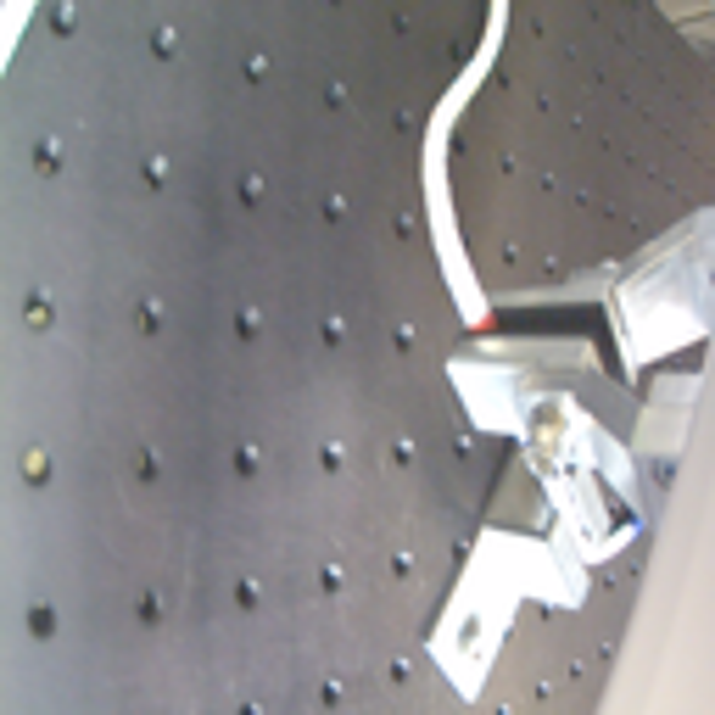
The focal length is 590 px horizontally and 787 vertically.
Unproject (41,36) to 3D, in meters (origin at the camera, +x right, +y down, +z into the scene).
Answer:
(-0.067, -0.052, 0.109)

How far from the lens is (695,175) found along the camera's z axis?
31.1 cm

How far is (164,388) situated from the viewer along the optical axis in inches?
4.92

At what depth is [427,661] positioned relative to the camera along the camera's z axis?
0.552ft

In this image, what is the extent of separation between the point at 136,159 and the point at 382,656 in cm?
11.8

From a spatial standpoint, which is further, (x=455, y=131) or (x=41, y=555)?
(x=455, y=131)

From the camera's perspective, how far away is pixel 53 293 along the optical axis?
0.364 feet

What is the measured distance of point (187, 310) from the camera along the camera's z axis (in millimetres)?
129

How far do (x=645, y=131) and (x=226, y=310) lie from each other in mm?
239

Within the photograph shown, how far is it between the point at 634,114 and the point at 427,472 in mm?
191

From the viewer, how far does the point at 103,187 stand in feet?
0.386

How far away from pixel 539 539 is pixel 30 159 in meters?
0.154

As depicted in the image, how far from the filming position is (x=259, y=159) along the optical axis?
0.141 m

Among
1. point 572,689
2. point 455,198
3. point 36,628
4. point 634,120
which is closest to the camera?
point 36,628

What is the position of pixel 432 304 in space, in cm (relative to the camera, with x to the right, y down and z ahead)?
(2.4, -1.2, 17.3)

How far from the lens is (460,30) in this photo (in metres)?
0.187

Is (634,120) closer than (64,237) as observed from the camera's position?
No

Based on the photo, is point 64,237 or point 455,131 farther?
point 455,131

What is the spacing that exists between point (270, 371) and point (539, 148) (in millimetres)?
130

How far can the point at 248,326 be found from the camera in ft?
0.456

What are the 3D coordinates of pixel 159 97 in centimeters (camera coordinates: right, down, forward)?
(-4.5, -4.5, 12.6)

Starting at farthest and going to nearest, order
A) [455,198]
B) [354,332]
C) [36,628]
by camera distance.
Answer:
[455,198] > [354,332] > [36,628]

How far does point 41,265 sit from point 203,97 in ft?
0.160
